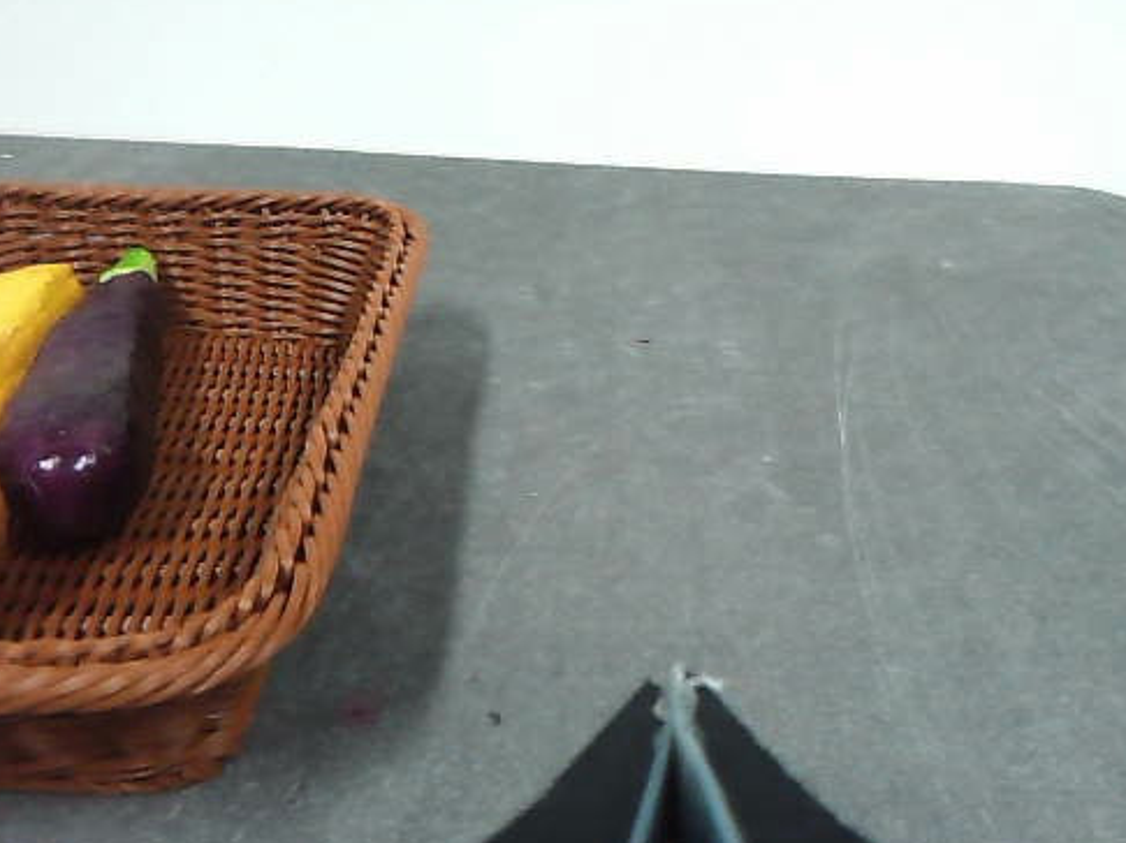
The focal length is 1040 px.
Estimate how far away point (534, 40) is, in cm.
65.9
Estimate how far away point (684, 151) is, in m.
0.707
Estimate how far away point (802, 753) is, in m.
0.284
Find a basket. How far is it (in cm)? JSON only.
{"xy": [107, 661], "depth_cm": 20.5}
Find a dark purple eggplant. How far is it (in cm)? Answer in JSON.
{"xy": [72, 445], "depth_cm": 29.0}
